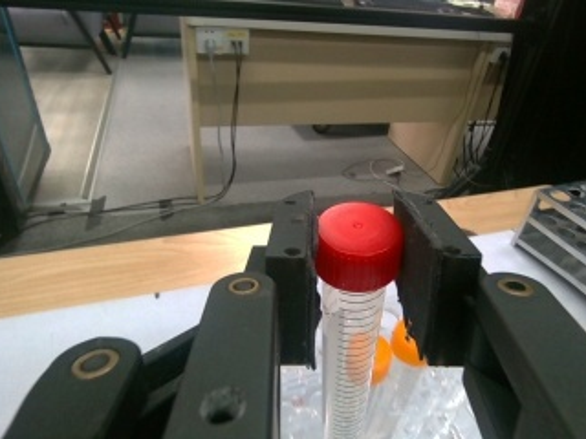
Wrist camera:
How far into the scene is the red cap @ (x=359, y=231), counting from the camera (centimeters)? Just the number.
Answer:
9.8
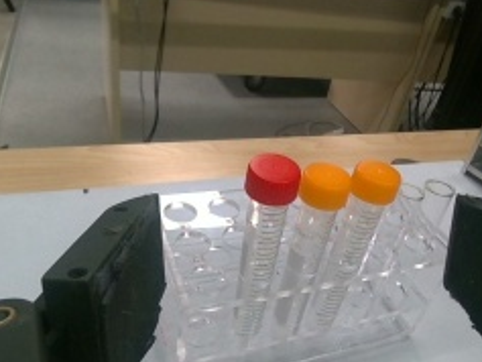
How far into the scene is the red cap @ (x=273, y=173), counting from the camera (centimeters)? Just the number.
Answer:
16.7
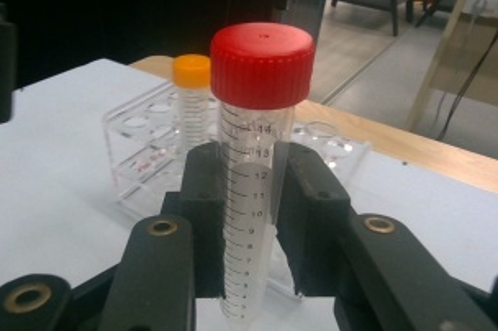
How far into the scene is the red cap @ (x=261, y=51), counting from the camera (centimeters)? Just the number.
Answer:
6.3
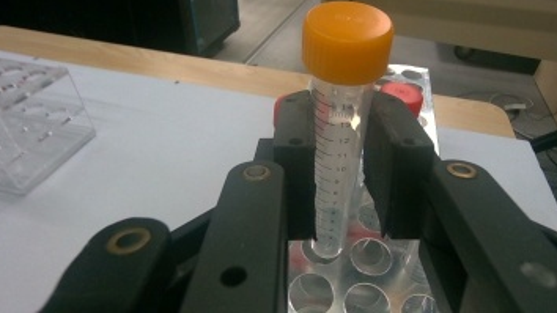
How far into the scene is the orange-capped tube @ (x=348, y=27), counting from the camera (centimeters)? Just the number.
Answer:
7.8
